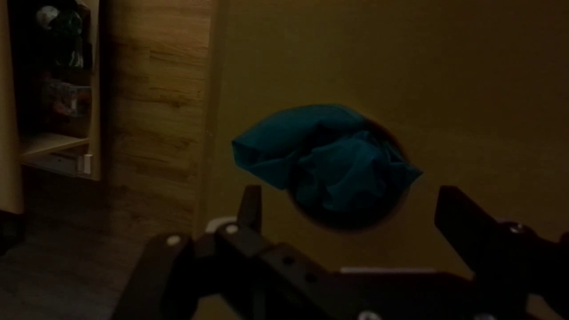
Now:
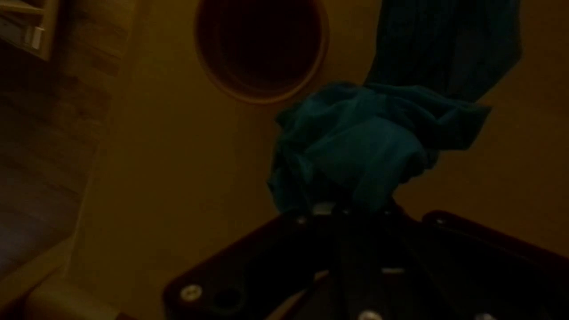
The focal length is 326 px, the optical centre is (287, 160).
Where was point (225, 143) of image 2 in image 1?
[305, 248]
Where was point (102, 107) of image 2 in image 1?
[152, 207]
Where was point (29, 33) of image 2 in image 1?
[80, 162]
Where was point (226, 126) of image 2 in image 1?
[303, 232]
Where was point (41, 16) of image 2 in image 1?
[87, 144]
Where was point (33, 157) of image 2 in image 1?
[100, 268]
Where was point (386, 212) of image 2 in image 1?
on the gripper
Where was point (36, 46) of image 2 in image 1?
[88, 171]
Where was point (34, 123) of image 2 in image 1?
[95, 236]
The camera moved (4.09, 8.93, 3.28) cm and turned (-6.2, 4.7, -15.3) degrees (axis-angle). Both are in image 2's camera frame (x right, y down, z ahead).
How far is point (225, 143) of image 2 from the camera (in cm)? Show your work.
In image 1: (305, 248)
Lens distortion: small
With the camera's turn undone = (305, 248) rotated by (6.2, -4.7, 15.3) degrees = (260, 210)
Disparity in y = 210 − 143 = 67 px
Pixels from centre = 210 − 160 = 50 px
Depth = (focal length × move down − pixels from centre × move ahead) / disparity = (326 × 8.93 − 50 × 3.28) / 67 = (2911.18 − 164) / 67 = 2747.18 / 67 = 41.0 cm
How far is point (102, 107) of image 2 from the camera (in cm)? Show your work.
In image 1: (152, 207)
Lens distortion: small
With the camera's turn undone = (152, 207) rotated by (6.2, -4.7, 15.3) degrees = (117, 131)
Disparity in y = 131 − 107 = 24 px
Pixels from centre = 131 − 160 = -29 px
Depth = (focal length × move down − pixels from centre × move ahead) / disparity = (326 × 8.93 − (-29) × 3.28) / 24 = (2911.18 − (-95.12)) / 24 = 3006.3 / 24 = 125.3 cm
